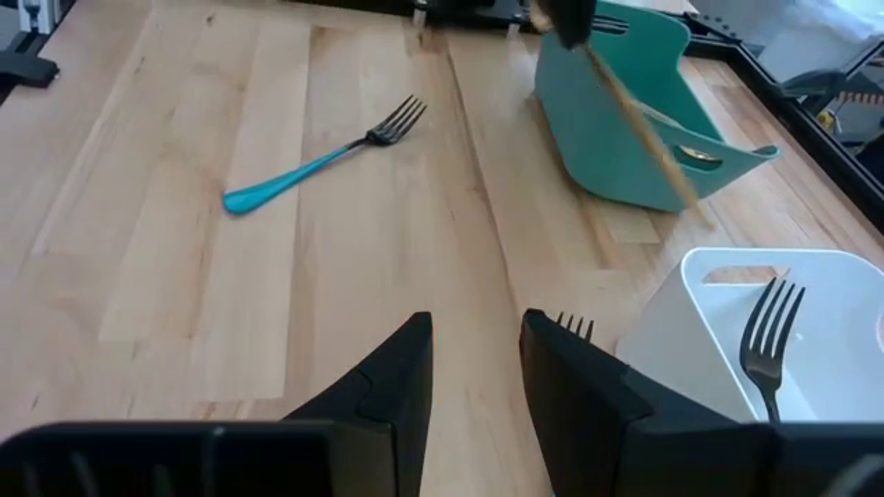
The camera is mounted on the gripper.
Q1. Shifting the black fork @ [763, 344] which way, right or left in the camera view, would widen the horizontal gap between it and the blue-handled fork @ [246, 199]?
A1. right

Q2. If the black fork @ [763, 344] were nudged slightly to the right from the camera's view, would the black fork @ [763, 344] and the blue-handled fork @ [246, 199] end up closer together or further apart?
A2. further apart

